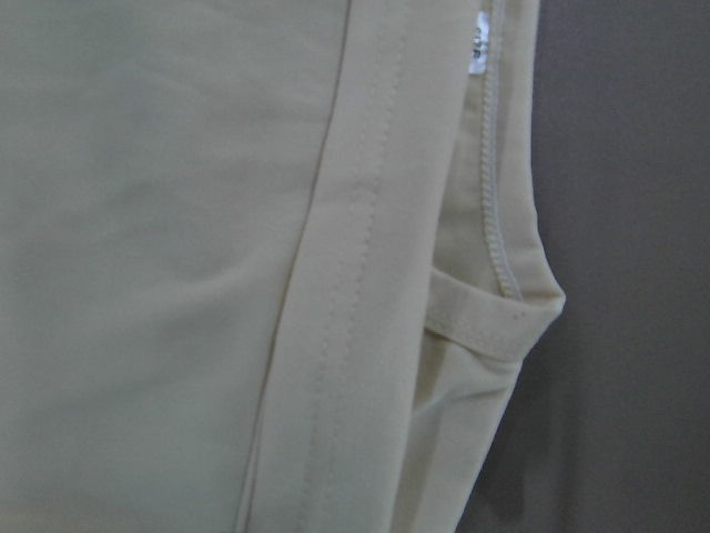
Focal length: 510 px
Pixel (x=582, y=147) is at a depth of 167mm.
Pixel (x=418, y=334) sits 151mm from the camera.
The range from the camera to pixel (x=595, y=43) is 167mm.
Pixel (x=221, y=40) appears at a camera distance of 152mm.
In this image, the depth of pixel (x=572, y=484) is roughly 165mm.
